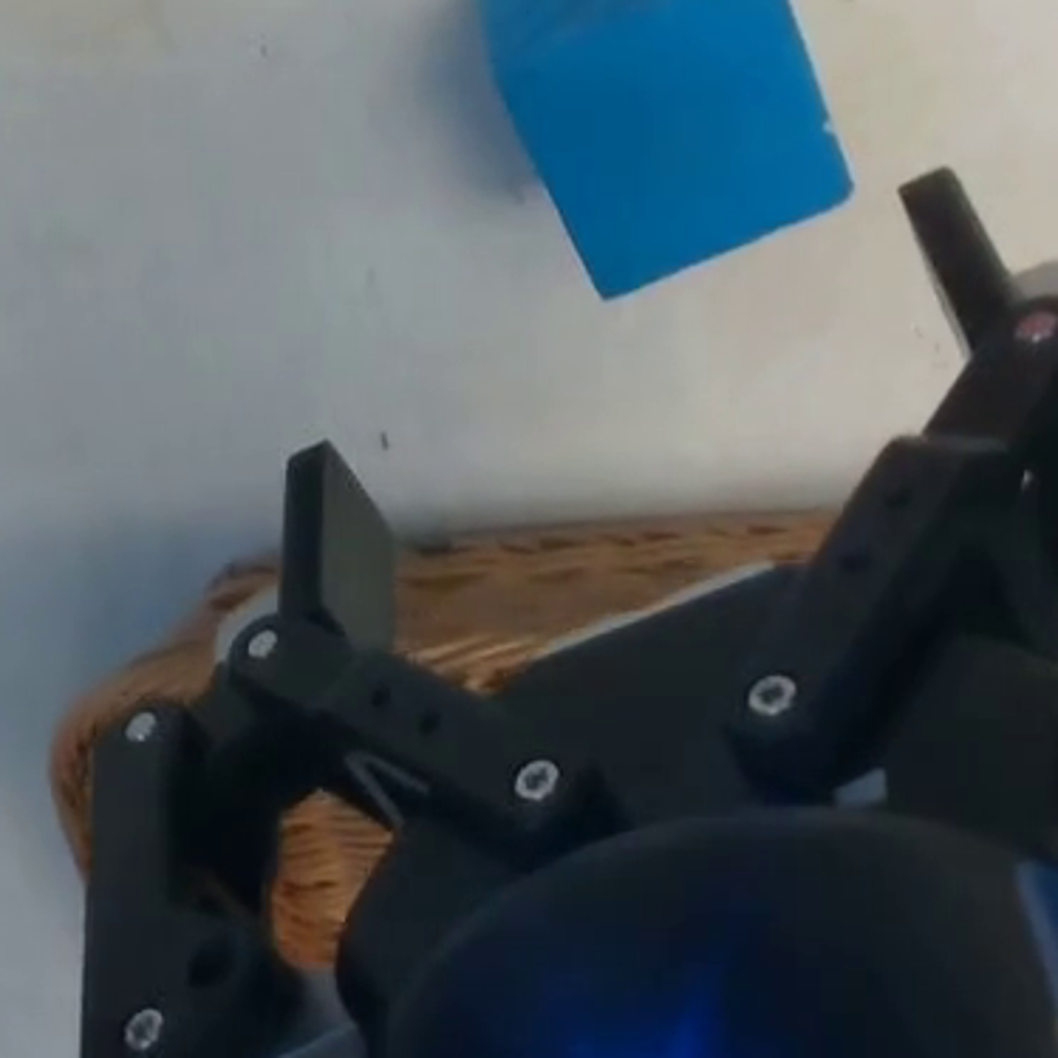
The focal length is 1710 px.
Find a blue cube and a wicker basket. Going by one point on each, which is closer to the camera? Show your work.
Blue cube: at (654, 77), depth ≈ 28.6 cm
Wicker basket: at (485, 601), depth ≈ 38.0 cm
Comparison: 28.6 < 38.0
Closer: blue cube
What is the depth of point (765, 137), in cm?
29.2
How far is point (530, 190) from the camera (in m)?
0.355
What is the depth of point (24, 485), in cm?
40.6
